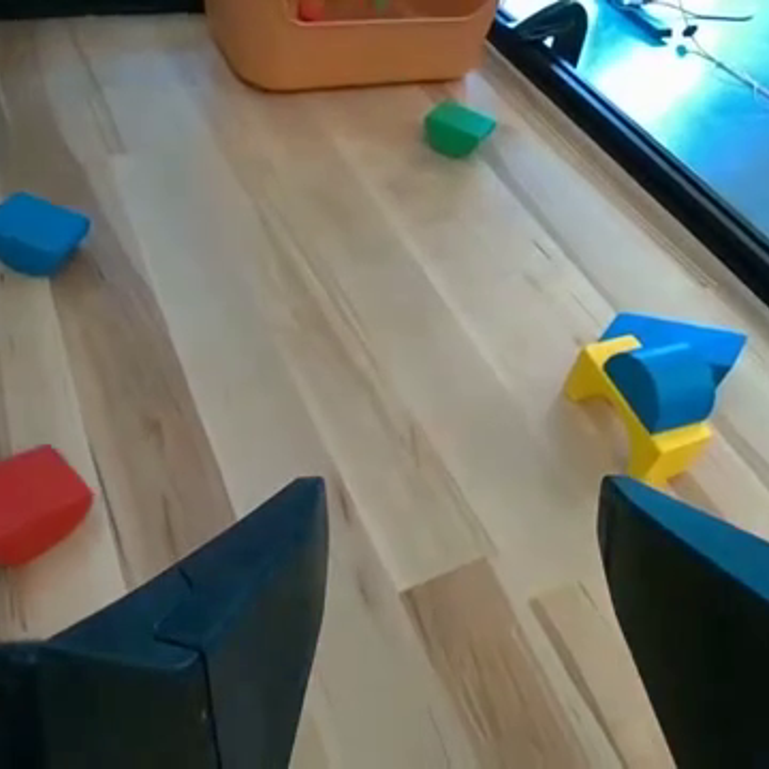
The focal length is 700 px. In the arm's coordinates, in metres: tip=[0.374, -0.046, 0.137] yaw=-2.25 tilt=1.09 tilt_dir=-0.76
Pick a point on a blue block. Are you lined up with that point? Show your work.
Blue block: pixel (33, 231)
Where the gripper would land if lowered straight down: (375, 752)
Offset right in the image ≈ -0.165 m
Offset up in the image ≈ 0.201 m
Image right, in the arm's axes = (cos(yaw), sin(yaw)) = (cos(-2.25), sin(-2.25)) = (-0.628, -0.778)
Image up, in the arm's axes = (-sin(yaw), cos(yaw)) = (0.778, -0.628)
Move = offset right × image right + offset up × image up = -0.165 × (-0.628, -0.778) + 0.201 × (0.778, -0.628) = (0.260, 0.002) m
Goal = tip + move = (0.374, -0.046) + (0.260, 0.002) = (0.634, -0.044) m
Distance to move = √(0.260² + 0.002²) = 0.260 m
Lined up (within 0.02 m)? 0.260 ≥ 0.02, so no
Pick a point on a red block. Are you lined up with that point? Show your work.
Red block: pixel (16, 507)
Where the gripper would land if lowered straight down: (375, 752)
Offset right in the image ≈ -0.124 m
Offset up in the image ≈ 0.063 m
Image right, in the arm's axes = (cos(yaw), sin(yaw)) = (cos(-2.25), sin(-2.25)) = (-0.628, -0.778)
Image up, in the arm's axes = (-sin(yaw), cos(yaw)) = (0.778, -0.628)
Move = offset right × image right + offset up × image up = -0.124 × (-0.628, -0.778) + 0.063 × (0.778, -0.628) = (0.127, 0.057) m
Goal = tip + move = (0.374, -0.046) + (0.127, 0.057) = (0.501, 0.011) m
Distance to move = √(0.127² + 0.057²) = 0.139 m
Lined up (within 0.02 m)? 0.139 ≥ 0.02, so no
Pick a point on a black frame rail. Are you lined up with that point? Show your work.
Black frame rail: pixel (714, 203)
Where the gripper would land if lowered straight down: (375, 752)
Offset right in the image ≈ 0.199 m
Offset up in the image ≈ 0.309 m
Image right, in the arm's axes = (cos(yaw), sin(yaw)) = (cos(-2.25), sin(-2.25)) = (-0.628, -0.778)
Image up, in the arm's axes = (-sin(yaw), cos(yaw)) = (0.778, -0.628)
Move = offset right × image right + offset up × image up = 0.199 × (-0.628, -0.778) + 0.309 × (0.778, -0.628) = (0.115, -0.349) m
Goal = tip + move = (0.374, -0.046) + (0.115, -0.349) = (0.489, -0.395) m
Distance to move = √(0.115² + (-0.349)²) = 0.367 m
Lined up (within 0.02 m)? 0.367 ≥ 0.02, so no
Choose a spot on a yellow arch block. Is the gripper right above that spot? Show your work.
Yellow arch block: pixel (671, 453)
Where the gripper would land if lowered straight down: (375, 752)
Offset right in the image ≈ 0.116 m
Offset up in the image ≈ 0.109 m
Image right, in the arm's axes = (cos(yaw), sin(yaw)) = (cos(-2.25), sin(-2.25)) = (-0.628, -0.778)
Image up, in the arm's axes = (-sin(yaw), cos(yaw)) = (0.778, -0.628)
Move = offset right × image right + offset up × image up = 0.116 × (-0.628, -0.778) + 0.109 × (0.778, -0.628) = (0.012, -0.159) m
Goal = tip + move = (0.374, -0.046) + (0.012, -0.159) = (0.386, -0.205) m
Distance to move = √(0.012² + (-0.159)²) = 0.159 m
Lined up (within 0.02 m)? 0.159 ≥ 0.02, so no
